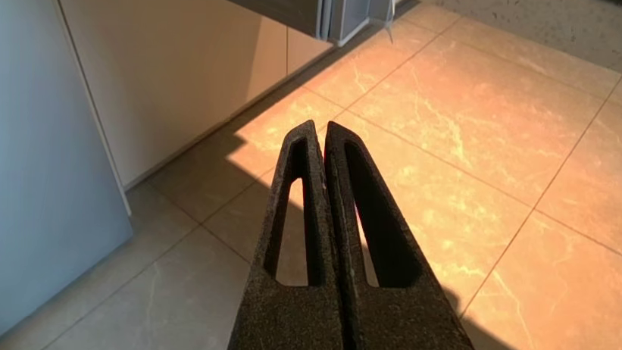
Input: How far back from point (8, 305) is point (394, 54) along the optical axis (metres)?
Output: Just about 0.79 m.
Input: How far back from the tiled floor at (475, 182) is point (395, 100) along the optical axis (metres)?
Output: Just about 0.22 m.
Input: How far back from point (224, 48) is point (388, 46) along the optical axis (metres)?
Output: Just about 0.58 m.
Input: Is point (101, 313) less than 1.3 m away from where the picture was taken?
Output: Yes.
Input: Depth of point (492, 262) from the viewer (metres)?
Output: Approximately 1.17 m.
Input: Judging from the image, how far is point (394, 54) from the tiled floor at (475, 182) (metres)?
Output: Looks like 0.62 m.
